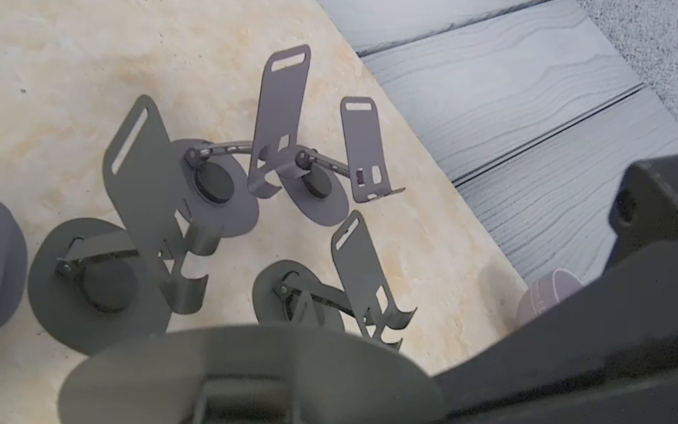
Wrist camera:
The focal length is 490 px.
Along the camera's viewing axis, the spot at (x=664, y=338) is 9 centimeters out.
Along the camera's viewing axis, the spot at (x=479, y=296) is 58 centimeters out.
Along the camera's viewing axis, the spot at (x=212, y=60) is 45 centimeters out.
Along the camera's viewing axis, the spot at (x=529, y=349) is 10 centimeters out.
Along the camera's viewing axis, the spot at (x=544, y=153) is 68 centimeters out.
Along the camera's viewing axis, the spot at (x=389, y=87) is 72 centimeters out.
